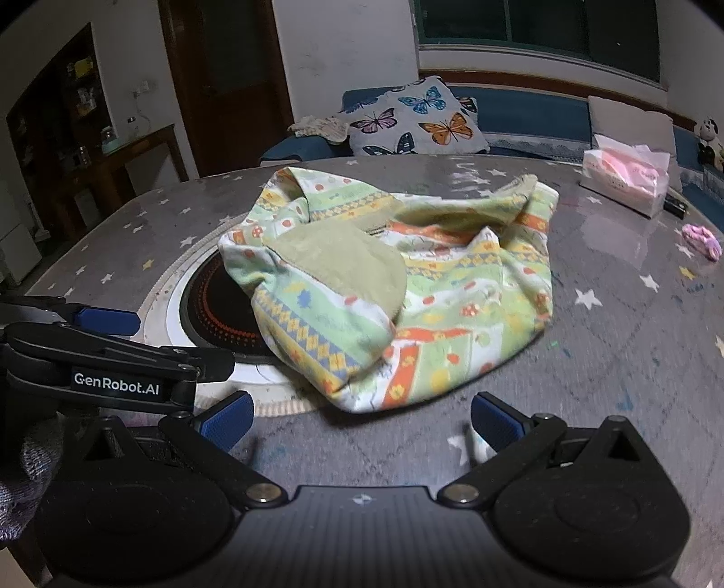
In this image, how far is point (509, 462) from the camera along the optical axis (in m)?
0.07

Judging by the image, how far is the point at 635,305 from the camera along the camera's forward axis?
20.2 centimetres

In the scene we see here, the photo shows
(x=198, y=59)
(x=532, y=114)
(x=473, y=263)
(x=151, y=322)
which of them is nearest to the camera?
(x=473, y=263)

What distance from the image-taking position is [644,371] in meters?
0.16

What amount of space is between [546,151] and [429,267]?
1722 mm

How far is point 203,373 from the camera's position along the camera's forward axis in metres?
0.15

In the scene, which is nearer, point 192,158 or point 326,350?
point 326,350

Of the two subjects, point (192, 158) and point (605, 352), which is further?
point (192, 158)

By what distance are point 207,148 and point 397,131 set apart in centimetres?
156.3

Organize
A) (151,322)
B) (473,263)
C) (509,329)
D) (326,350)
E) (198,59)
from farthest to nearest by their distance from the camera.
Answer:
1. (198,59)
2. (151,322)
3. (473,263)
4. (509,329)
5. (326,350)

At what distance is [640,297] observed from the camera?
208mm

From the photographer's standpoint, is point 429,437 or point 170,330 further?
point 170,330

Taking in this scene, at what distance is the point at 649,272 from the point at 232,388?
0.36m

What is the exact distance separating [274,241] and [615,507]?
9.84 inches

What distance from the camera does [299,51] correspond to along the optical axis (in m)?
1.51

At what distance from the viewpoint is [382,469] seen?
0.15 m

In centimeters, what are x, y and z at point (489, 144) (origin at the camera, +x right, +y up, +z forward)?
(65.7, 86.4, 149.1)

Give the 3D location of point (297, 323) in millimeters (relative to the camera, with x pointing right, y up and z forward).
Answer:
(-34, -6, 179)

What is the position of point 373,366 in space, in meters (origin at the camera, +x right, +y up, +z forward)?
(0.006, -0.028, 0.175)

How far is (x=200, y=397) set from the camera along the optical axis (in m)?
0.20

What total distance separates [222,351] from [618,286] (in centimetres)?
29.7

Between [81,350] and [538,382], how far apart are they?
0.720 ft

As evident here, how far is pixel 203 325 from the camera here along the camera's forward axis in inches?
10.10
